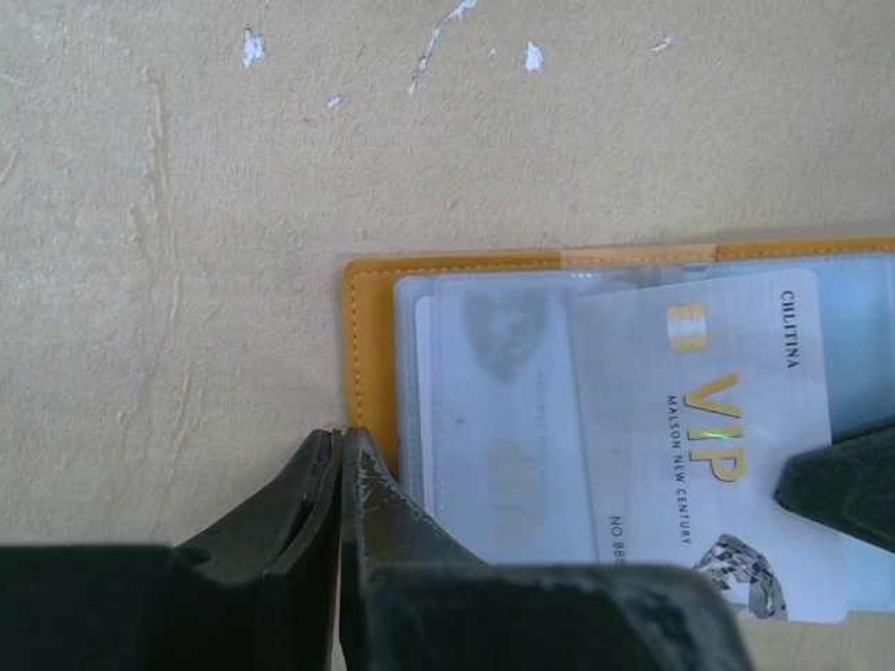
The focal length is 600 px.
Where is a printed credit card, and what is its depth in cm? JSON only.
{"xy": [699, 373], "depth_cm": 14.3}
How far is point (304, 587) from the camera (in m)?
0.068
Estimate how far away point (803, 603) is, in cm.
14.4
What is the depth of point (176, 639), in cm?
3.5
